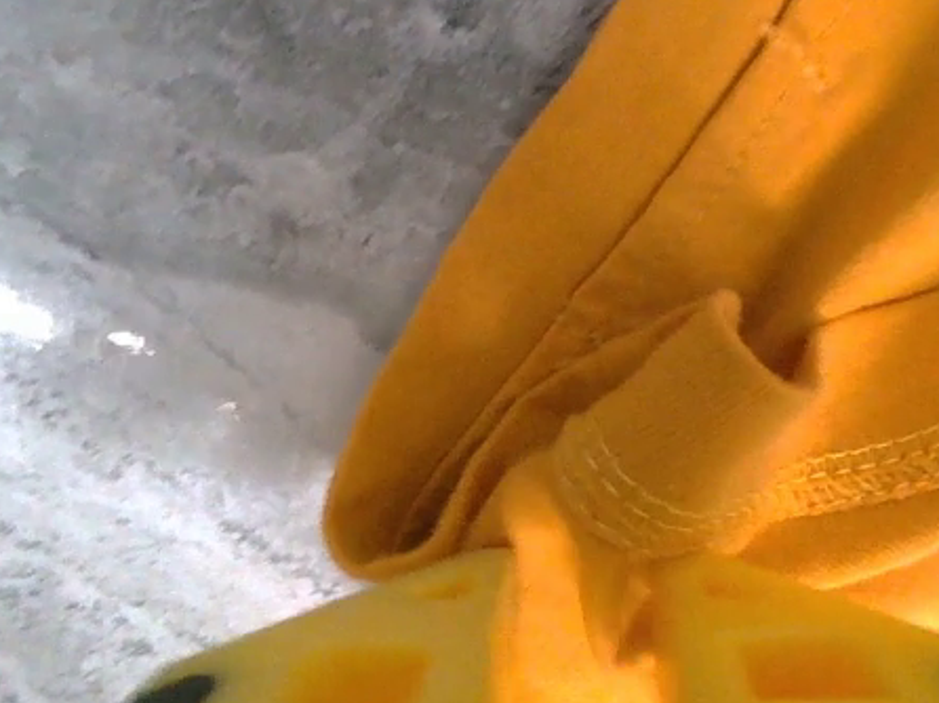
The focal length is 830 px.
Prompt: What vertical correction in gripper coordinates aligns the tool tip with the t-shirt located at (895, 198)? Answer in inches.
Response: up 1.7

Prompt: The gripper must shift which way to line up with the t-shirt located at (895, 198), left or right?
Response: right

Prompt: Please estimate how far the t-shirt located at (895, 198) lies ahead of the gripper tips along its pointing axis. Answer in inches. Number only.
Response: 0.5

